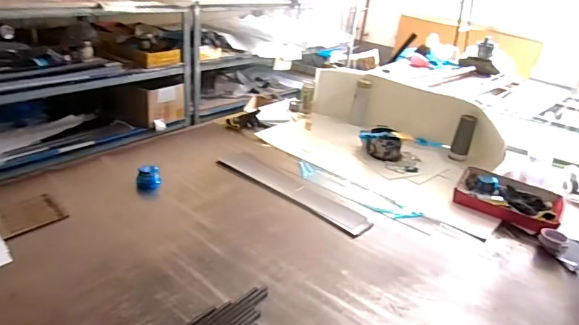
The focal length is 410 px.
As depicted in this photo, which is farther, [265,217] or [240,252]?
[265,217]

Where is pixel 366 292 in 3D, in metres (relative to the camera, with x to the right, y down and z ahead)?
(0.180, 0.303, 0.961)

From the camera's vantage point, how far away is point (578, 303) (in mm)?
972

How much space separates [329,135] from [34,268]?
1172 millimetres

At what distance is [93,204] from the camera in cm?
113.4

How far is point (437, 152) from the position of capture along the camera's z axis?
162.9 cm

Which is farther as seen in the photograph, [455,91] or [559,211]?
[455,91]

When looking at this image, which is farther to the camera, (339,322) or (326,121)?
(326,121)

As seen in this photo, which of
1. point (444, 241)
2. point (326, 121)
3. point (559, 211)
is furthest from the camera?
point (326, 121)

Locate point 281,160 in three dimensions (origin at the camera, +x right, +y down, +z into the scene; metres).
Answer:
(-0.030, -0.006, 1.479)

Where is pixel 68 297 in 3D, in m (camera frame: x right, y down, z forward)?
(-0.456, 0.279, 0.853)

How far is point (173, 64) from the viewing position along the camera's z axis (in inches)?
90.14

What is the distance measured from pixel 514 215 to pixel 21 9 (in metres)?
1.96

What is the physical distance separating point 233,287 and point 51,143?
153.3 cm

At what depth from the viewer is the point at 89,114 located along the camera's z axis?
229.7cm

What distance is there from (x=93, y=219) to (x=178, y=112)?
143.4 cm

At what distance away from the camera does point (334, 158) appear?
1.55 m

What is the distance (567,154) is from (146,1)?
209.1cm

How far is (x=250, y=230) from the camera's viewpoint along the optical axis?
43.83 inches

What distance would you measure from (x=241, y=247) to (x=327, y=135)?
82.9 centimetres

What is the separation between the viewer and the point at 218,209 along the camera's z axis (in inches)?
46.99

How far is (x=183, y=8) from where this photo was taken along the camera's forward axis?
2.17 metres

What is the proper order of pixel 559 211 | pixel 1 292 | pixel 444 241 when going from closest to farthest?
pixel 1 292, pixel 444 241, pixel 559 211
